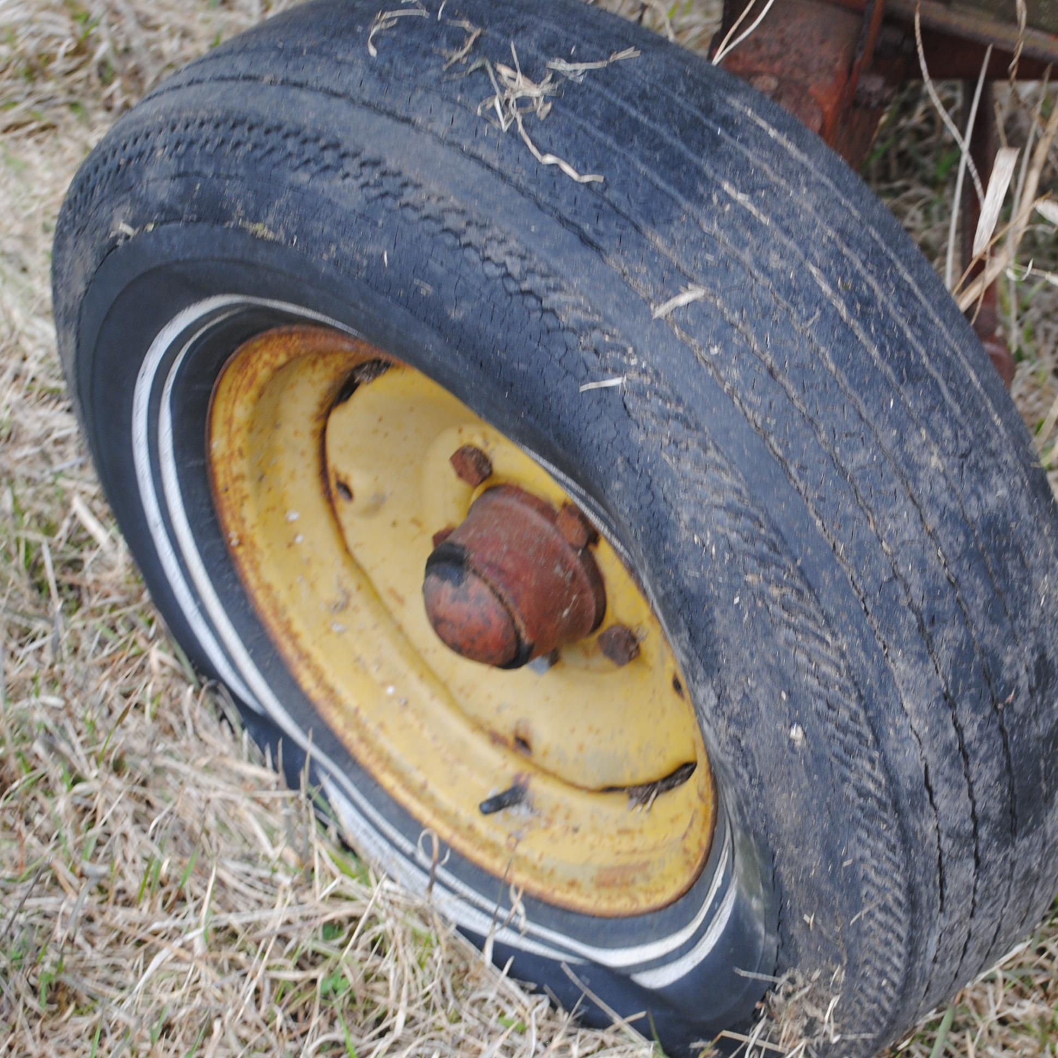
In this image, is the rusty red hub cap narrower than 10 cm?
Yes.

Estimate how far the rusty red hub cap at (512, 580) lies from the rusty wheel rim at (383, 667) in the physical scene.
Roughly 16.9 cm.

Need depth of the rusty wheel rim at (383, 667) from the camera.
Roughly 104.7 cm.

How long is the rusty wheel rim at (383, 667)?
Roughly 37.9 cm.

